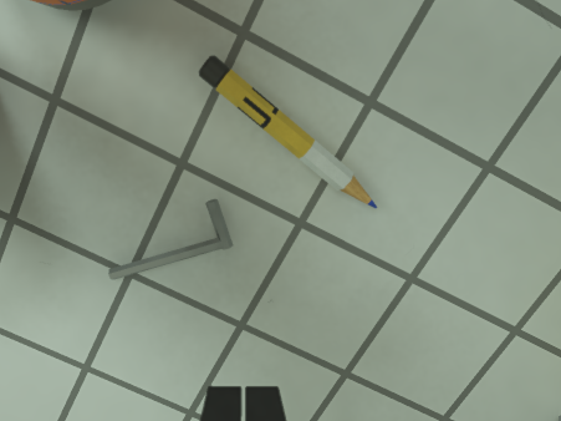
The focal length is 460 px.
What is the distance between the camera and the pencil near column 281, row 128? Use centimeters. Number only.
18.1

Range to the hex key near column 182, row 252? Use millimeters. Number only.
198

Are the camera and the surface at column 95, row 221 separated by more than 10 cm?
Yes

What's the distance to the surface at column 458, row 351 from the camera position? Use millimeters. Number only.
224

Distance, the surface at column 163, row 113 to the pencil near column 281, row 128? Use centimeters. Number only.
4.9

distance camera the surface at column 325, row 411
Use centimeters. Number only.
23.0

